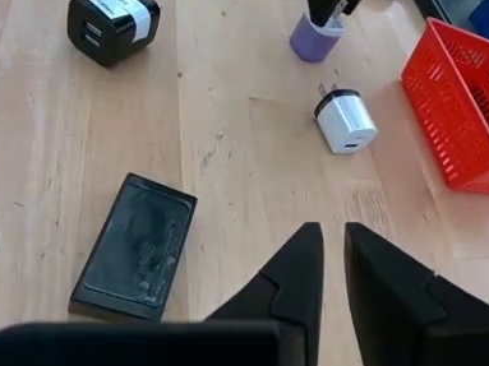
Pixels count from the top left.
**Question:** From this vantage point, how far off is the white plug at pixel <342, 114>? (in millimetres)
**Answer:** I'd estimate 271 millimetres.

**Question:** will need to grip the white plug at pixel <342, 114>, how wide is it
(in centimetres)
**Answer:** Just about 3.2 centimetres.

